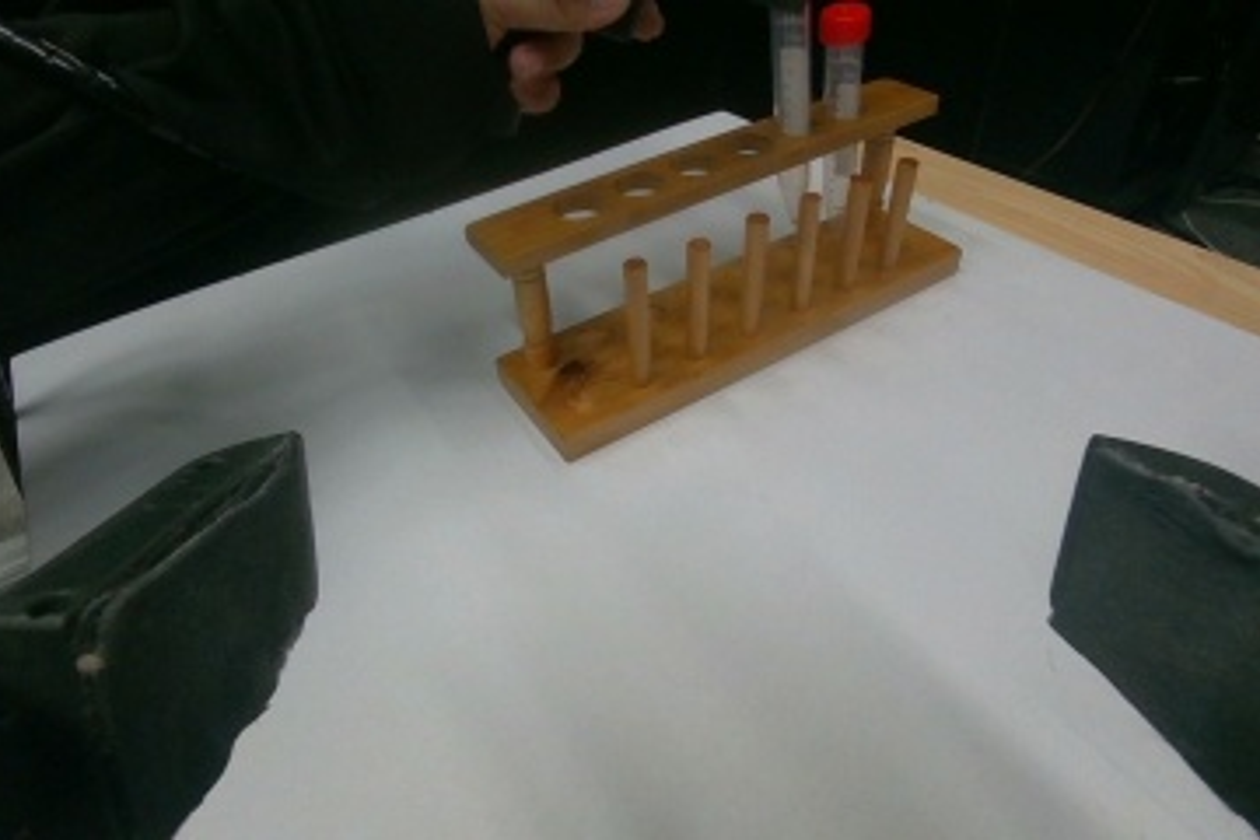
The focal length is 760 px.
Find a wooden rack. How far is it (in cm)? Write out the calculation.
Location: (596, 376)
Edges: (528, 338), (909, 198)
Apparent size = sqrt((909 - 528)^2 + (338 - 198)^2) = 406 px
Actual size ≈ 19.1 cm
Distance = focal length * actual size / apparent size = 760 * 19.1 / 406 = 35.8 cm
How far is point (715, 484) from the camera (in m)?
0.307
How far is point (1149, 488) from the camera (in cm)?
7.4
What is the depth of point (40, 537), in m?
0.313
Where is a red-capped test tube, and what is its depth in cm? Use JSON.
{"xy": [838, 43], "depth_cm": 33.1}
